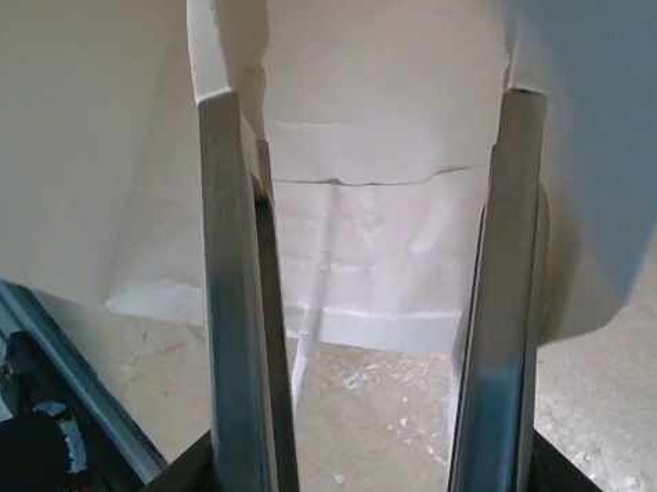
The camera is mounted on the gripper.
Q: Which one is farther, camera-wise: the point at <271, 398> or the point at <571, 102>?
A: the point at <571, 102>
Q: Checking: how far is the point at <488, 105> from my camera right now in m?
A: 0.187m
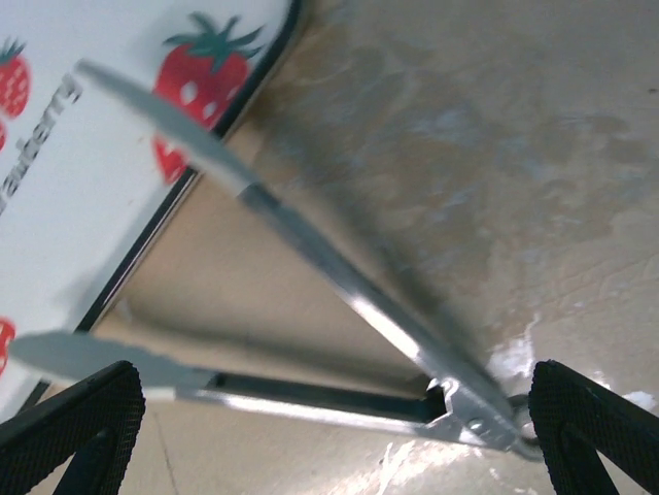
Q: Which one is farther, camera-wise: the point at <619, 18> or the point at <199, 24>?
A: the point at <199, 24>
Q: Checking: how far is the point at <269, 74> from my camera right now in m?
A: 0.179m
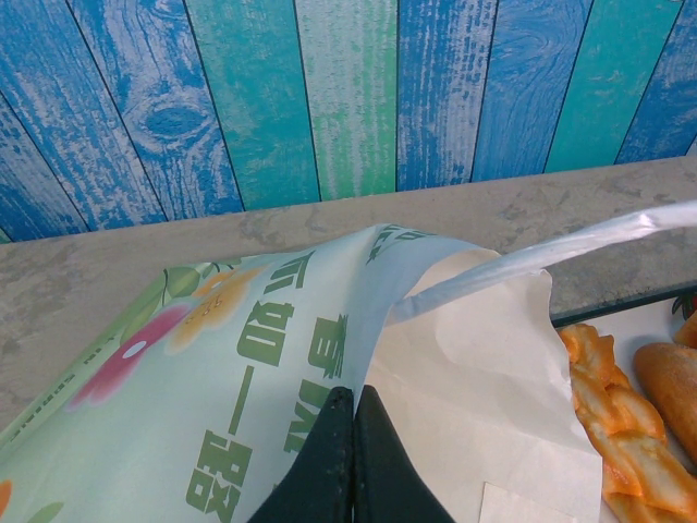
Q: Checking: how far is the point at <253, 229> from my camera right now in m?
A: 0.482m
